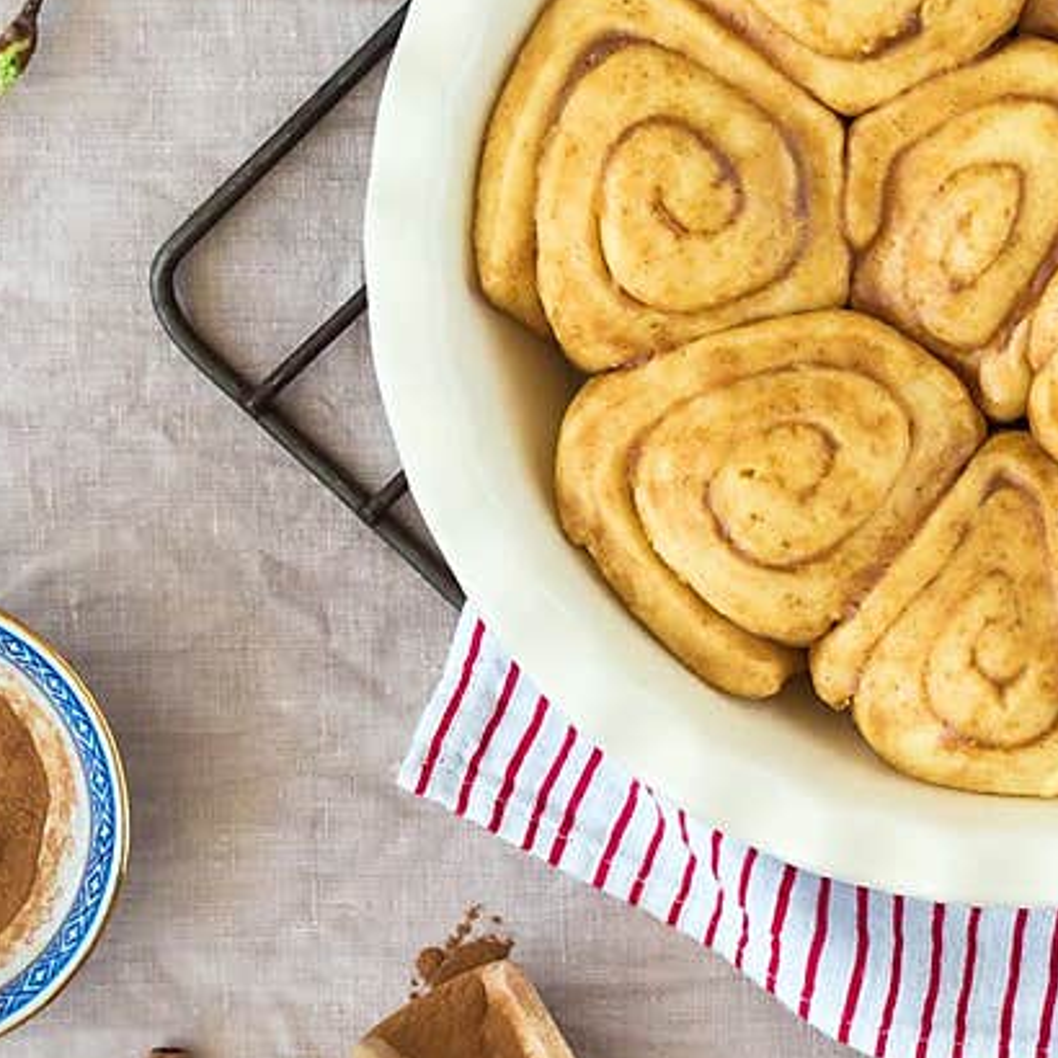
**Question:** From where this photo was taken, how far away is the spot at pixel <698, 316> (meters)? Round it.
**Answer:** 0.71 meters

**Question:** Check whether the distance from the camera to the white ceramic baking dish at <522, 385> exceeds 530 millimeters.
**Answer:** yes

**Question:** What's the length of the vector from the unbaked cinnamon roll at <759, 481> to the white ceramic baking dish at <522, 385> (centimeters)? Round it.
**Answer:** 6 centimeters

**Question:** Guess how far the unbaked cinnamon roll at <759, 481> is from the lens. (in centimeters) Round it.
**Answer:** 70 centimeters

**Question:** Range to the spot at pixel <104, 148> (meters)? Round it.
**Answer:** 0.84 meters

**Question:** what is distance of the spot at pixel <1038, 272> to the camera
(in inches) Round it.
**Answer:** 28 inches

